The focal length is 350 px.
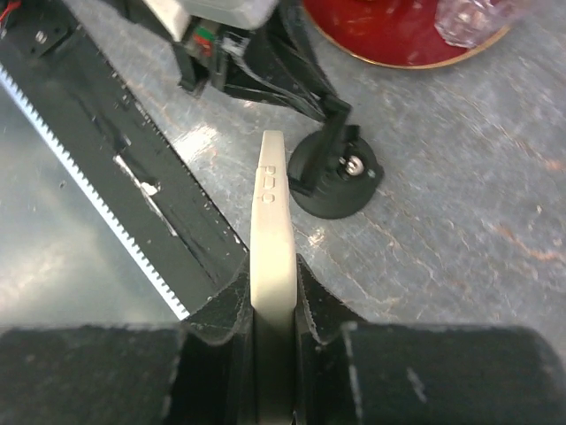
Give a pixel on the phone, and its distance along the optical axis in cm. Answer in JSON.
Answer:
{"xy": [270, 213], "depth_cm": 11.0}

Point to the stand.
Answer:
(336, 181)

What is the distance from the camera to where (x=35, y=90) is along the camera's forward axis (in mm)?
447

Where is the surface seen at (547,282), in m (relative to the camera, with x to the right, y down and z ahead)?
(0.336, 0.088, 0.431)

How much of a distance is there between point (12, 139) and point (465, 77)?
1.926 feet

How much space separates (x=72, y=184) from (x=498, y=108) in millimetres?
550

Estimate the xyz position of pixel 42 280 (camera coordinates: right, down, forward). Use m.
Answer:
(-0.323, 0.090, 0.462)

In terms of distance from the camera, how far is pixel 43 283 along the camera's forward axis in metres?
0.462

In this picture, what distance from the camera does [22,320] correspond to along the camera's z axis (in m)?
0.467

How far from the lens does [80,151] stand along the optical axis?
1.469 ft

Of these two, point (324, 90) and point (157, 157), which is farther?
point (157, 157)

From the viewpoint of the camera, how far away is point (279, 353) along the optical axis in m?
0.094

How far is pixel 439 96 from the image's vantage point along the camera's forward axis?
424 millimetres

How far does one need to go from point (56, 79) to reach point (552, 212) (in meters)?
0.653

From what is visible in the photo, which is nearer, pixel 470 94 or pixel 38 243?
pixel 470 94

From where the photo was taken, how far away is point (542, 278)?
431mm

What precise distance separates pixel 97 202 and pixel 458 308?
19.17 inches

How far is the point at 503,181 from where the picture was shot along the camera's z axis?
426 mm
